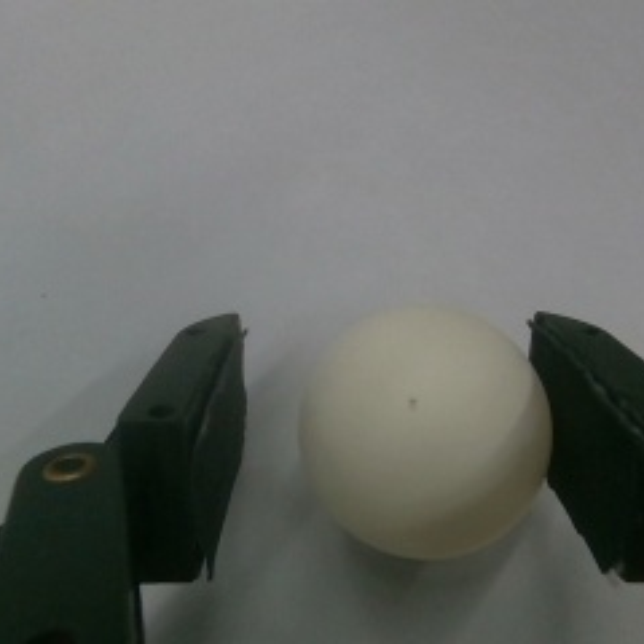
**Question:** I'd like to know the width of the ball near (425, 433).
a) 2.0 cm
b) 3.4 cm
**Answer:** b

